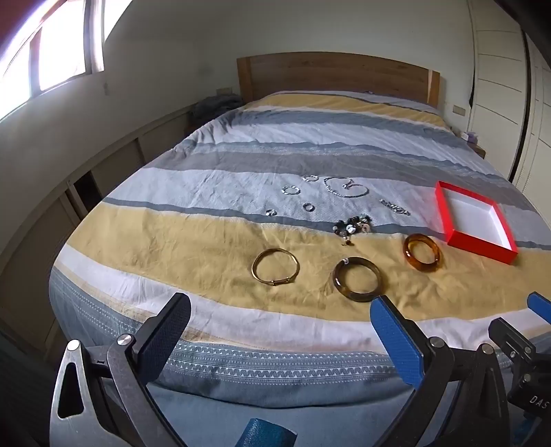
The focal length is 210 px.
the spot at (178, 298) depth ... 9.0 centimetres
the spot at (193, 122) camera range ... 165.7 centimetres
the spot at (142, 238) distance from viewpoint ... 36.5 centimetres
camera-to-spot at (235, 327) distance ... 24.5 centimetres
the spot at (240, 248) distance to camera ... 34.7 centimetres
range the spot at (193, 122) to the spot at (260, 388) ... 205.4 centimetres
